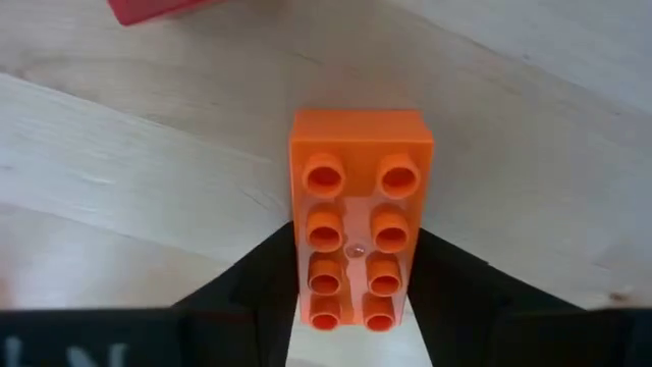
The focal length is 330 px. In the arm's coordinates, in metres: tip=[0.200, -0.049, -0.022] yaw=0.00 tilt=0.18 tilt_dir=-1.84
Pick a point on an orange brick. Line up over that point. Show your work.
Orange brick: pixel (359, 213)
Going straight down, the gripper lands at: (357, 238)
Error right in the image ≈ -0.001 m
Error up in the image ≈ 0.023 m
Image right, in the arm's axes = (cos(yaw), sin(yaw)) = (cos(0.00), sin(0.00)) = (1.000, 0.000)
Image up, in the arm's axes = (-sin(yaw), cos(yaw)) = (0.000, 1.000)
Move = error right * image right + error up * image up = -0.001 * (1.000, 0.000) + 0.023 * (0.000, 1.000) = (-0.001, 0.023) m
Target = tip + move = (0.200, -0.049) + (-0.001, 0.023) = (0.199, -0.026) m
Length of the move = sqrt((-0.001)^2 + 0.023^2) = 0.023 m
Lined up to begin with (within 0.02 m)? 0.023 >= 0.02, so no
